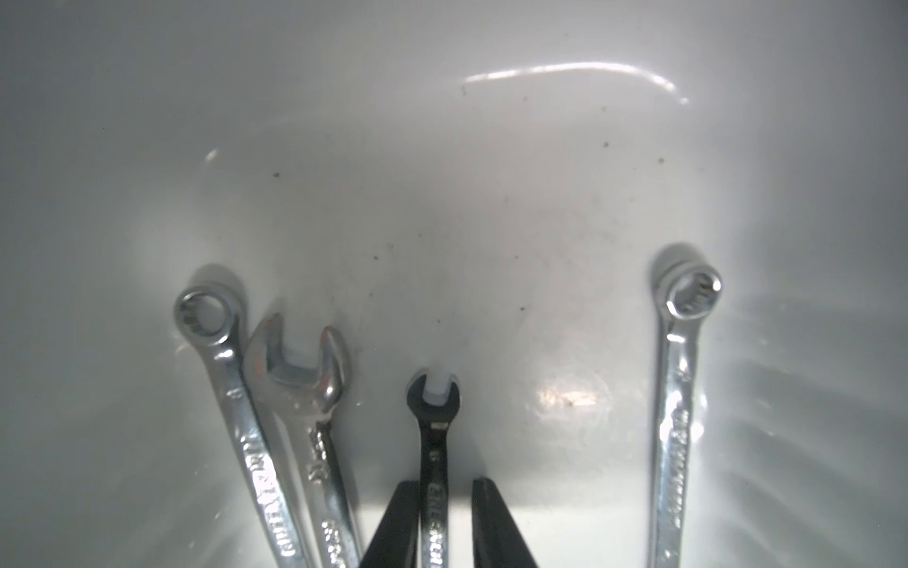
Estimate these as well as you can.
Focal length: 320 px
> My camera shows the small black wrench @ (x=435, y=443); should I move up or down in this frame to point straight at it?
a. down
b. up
b.
